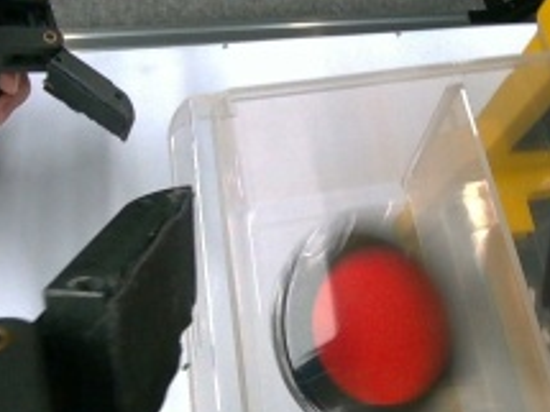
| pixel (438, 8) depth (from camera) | 1161 millimeters |
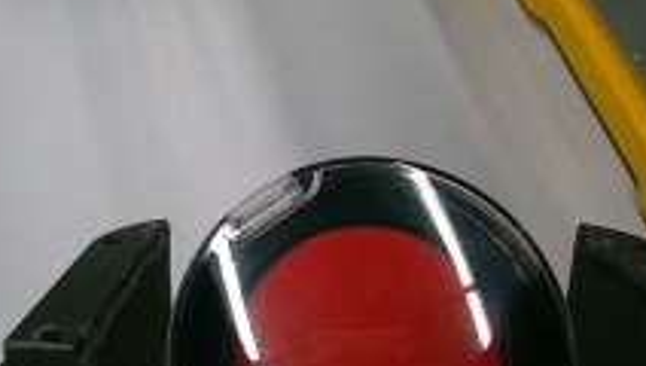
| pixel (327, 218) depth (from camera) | 88 millimeters |
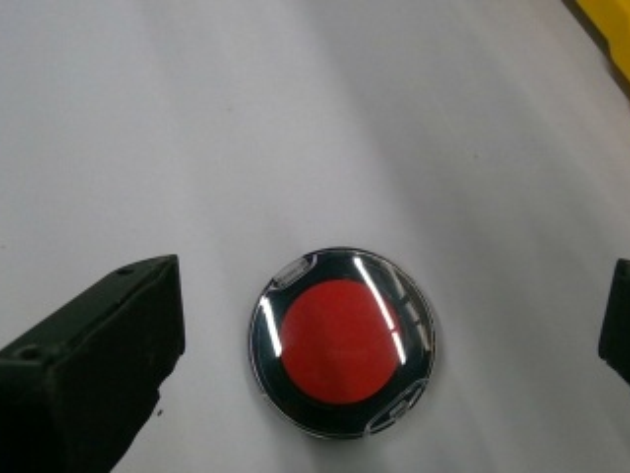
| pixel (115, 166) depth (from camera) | 176 millimeters |
